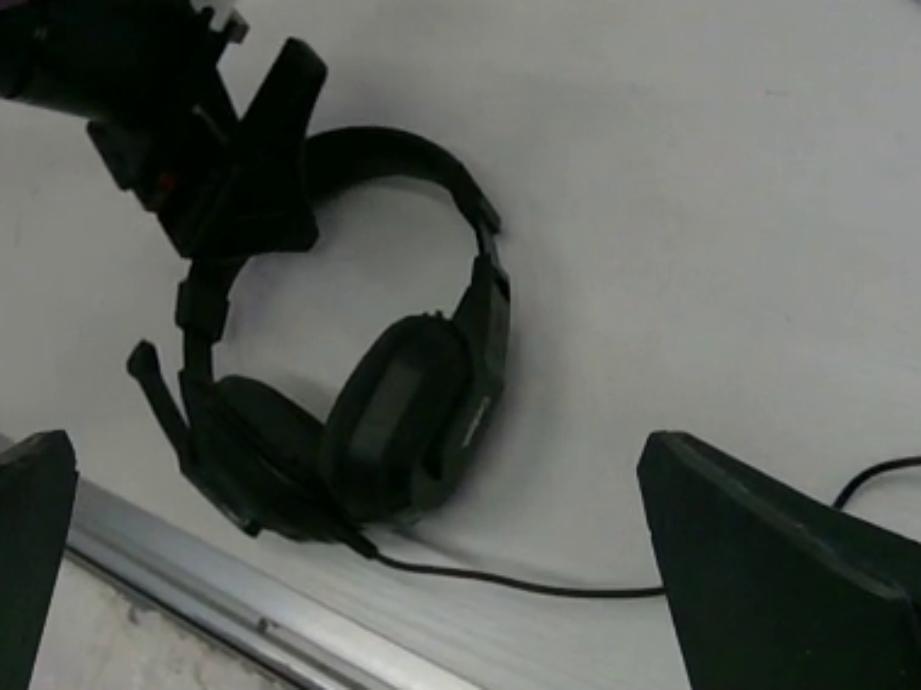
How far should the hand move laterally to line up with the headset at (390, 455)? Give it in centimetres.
1.2 cm right

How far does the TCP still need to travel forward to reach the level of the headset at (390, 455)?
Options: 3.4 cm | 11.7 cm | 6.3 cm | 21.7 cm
11.7 cm

